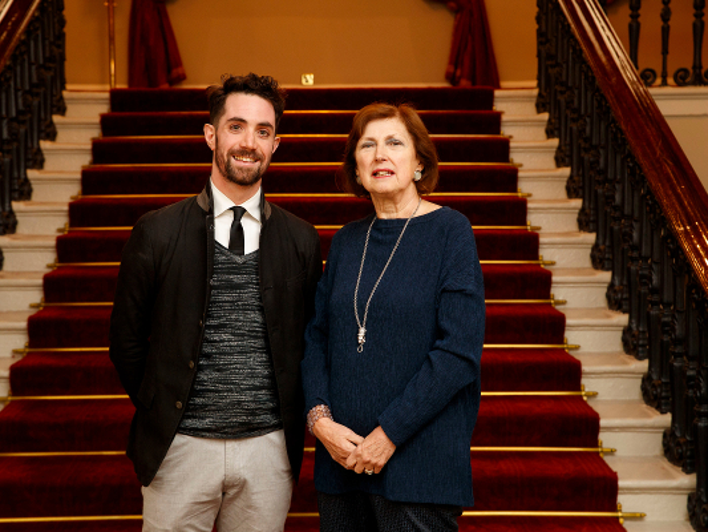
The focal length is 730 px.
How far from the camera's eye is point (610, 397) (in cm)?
302

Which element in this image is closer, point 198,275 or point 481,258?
point 198,275

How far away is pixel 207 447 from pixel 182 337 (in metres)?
0.26

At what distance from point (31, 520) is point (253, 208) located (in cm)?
160

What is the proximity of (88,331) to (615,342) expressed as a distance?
2.32 metres

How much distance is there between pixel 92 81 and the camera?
6.60m

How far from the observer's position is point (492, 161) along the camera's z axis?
4262 millimetres

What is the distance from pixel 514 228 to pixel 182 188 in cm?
182

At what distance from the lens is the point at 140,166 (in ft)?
13.6

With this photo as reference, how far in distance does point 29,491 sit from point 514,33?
5575 millimetres

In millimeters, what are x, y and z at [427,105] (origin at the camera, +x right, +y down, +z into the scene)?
(476, -1044, 4751)

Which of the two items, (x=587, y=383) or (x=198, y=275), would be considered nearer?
(x=198, y=275)

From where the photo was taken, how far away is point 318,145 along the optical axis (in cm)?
429

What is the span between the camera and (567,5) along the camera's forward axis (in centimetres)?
387

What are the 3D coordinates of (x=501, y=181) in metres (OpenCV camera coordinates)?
(0.82, -0.47, 4.04)

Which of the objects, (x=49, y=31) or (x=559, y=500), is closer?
(x=559, y=500)

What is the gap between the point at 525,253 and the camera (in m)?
3.63

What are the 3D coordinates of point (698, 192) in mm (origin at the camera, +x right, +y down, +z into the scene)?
(1209, -259, 2569)

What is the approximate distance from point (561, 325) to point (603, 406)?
42 centimetres

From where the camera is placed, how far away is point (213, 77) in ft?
21.7

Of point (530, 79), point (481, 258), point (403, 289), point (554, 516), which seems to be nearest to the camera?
point (403, 289)

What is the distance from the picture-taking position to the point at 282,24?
6587mm

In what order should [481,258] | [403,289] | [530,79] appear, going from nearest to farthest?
[403,289]
[481,258]
[530,79]
